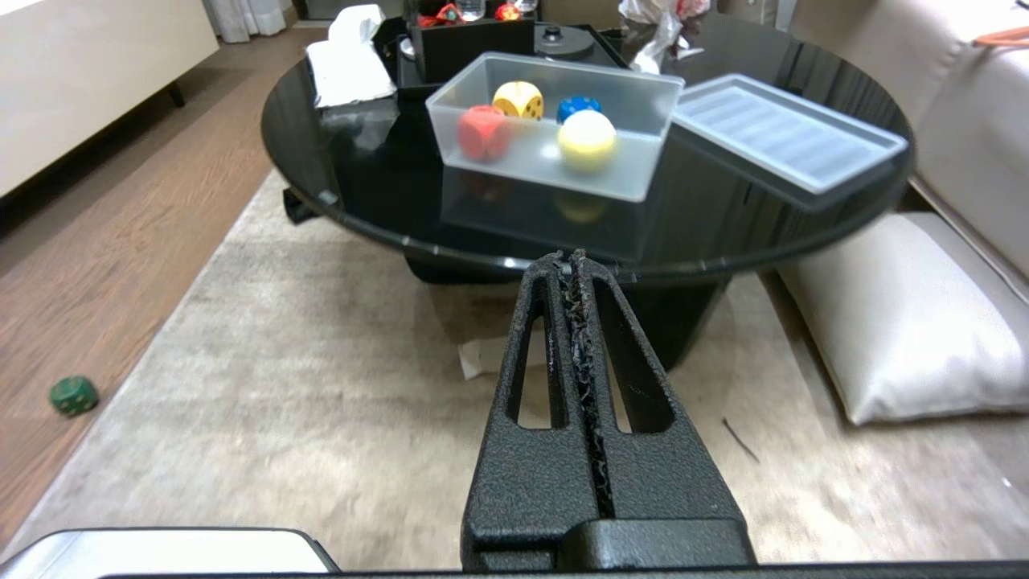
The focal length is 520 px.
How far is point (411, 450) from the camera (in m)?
0.790
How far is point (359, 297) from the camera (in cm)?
103.9
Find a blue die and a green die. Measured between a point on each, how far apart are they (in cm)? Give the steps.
Blue die: at (577, 106), depth ~ 58.9 cm
Green die: at (72, 396), depth ~ 83.0 cm
Gap in the image plane ~ 86.5 cm
Depth gap = 83.0 - 58.9 = 24.1 cm
Distance = sqrt(gap in the image plane**2 + depth gap**2) = sqrt(86.5**2 + 24.1**2) = 89.8 cm
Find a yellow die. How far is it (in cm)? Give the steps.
Pixel: (518, 98)
Opposite edges: (494, 94), (544, 103)
Apparent size = sqrt((544 - 494)**2 + (103 - 94)**2) = 51 px
Actual size ~ 6.1 cm
Depth = focal length * actual size / apparent size = 520 * 6.1 / 51 = 62.2 cm
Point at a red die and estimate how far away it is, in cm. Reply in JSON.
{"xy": [482, 132], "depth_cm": 55.0}
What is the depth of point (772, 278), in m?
1.069
